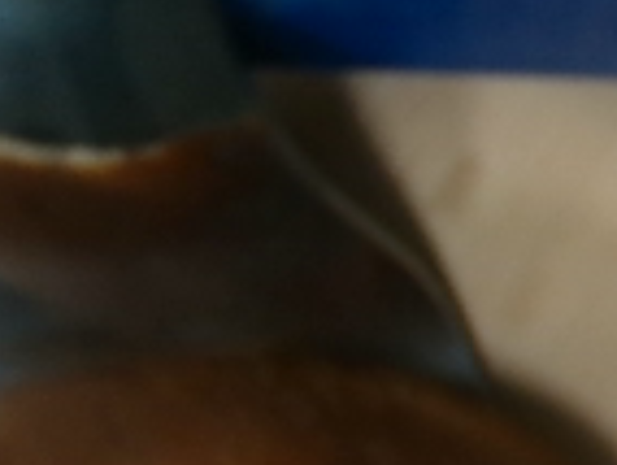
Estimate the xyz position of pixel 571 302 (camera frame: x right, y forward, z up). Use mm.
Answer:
(21, 107, -6)

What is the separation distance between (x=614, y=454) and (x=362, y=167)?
0.033 metres

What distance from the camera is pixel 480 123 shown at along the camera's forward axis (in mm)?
103

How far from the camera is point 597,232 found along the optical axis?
0.105m

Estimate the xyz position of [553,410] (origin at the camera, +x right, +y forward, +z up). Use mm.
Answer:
(21, 110, -15)

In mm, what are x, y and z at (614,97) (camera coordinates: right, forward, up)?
(24, 102, 11)

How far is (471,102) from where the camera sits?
0.337 ft

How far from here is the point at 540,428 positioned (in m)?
0.111

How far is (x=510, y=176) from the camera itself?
104mm

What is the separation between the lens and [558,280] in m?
0.107

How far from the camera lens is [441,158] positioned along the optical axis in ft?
0.342

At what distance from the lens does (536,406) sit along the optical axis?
11.0cm

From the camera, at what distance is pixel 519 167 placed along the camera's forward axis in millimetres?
104
